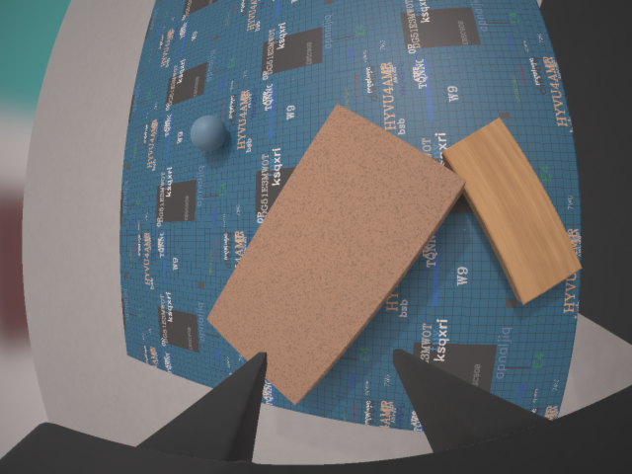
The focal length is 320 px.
1. Let me know whether the point at 484,189 is farther from the camera than 0.3 m. (yes/no)
No
2. Let me know whether the box seen at 332,249 is farther from the camera than 0.16 m. (yes/no)
Yes
3. Let me know whether the point at 197,101 is farther from the camera than 0.8 m. (yes/no)
No
4. Let me know whether the ball seen at 208,133 is farther from the camera than 0.2 m. (yes/no)
Yes
